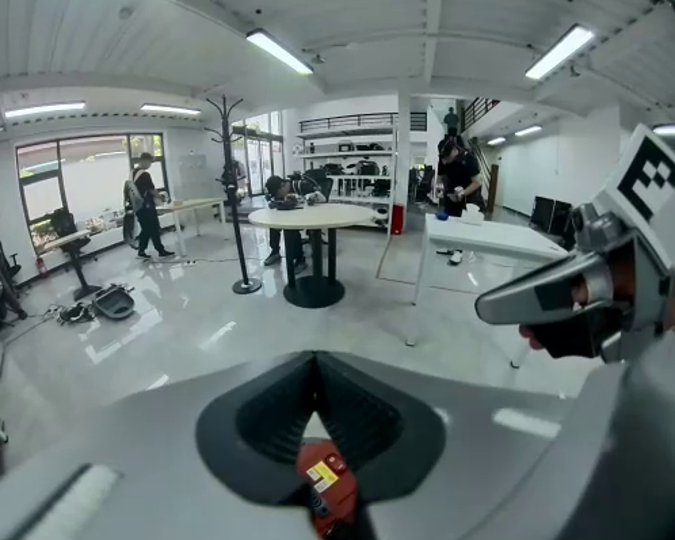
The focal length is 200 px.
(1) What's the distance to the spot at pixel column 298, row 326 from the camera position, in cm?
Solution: ~137.9 cm
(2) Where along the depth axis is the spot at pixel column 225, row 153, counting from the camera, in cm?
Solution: ~130.2 cm
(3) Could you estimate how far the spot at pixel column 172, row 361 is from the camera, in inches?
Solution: ~38.2 in
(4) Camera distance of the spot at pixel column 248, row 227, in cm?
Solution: ~385.6 cm
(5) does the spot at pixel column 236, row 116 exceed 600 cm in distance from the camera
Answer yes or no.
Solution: No
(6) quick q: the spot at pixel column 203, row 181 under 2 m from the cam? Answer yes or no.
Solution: No
